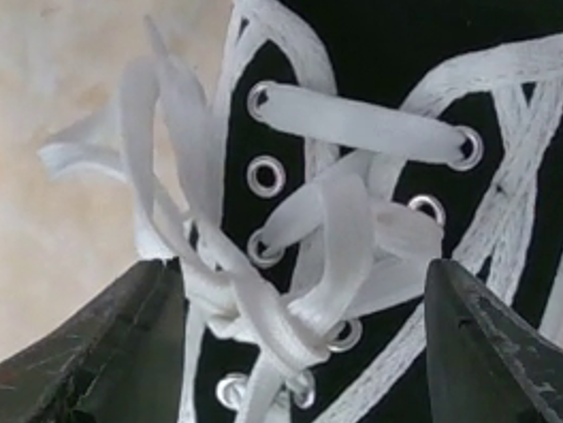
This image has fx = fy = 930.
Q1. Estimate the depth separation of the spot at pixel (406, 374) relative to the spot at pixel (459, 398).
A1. 70 millimetres

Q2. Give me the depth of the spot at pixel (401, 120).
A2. 175 millimetres

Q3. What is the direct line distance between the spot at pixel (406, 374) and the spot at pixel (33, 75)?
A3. 177 millimetres

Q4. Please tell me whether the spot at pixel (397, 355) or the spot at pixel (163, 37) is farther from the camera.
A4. the spot at pixel (163, 37)

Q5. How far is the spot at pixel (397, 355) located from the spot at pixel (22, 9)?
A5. 183 millimetres

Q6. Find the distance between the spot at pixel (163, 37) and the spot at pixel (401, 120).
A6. 113 millimetres

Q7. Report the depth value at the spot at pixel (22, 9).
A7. 298 millimetres

